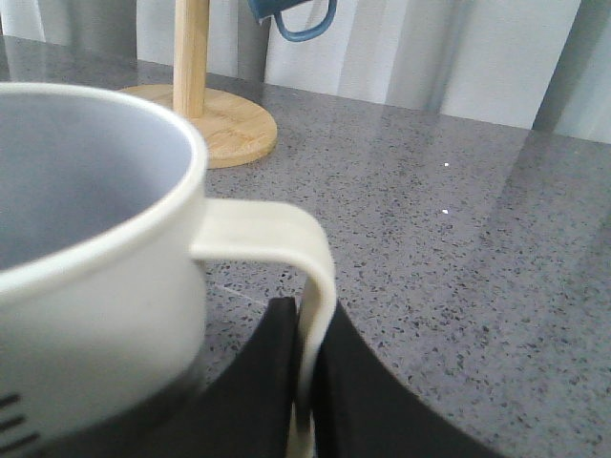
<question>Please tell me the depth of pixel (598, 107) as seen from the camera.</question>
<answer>Somewhere near 47.8 cm.</answer>
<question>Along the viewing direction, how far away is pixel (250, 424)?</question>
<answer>Estimated at 6.4 cm.</answer>
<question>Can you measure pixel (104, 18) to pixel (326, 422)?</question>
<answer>I get 53.0 cm.</answer>
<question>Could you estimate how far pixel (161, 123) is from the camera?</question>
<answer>It's 9.5 cm away.</answer>
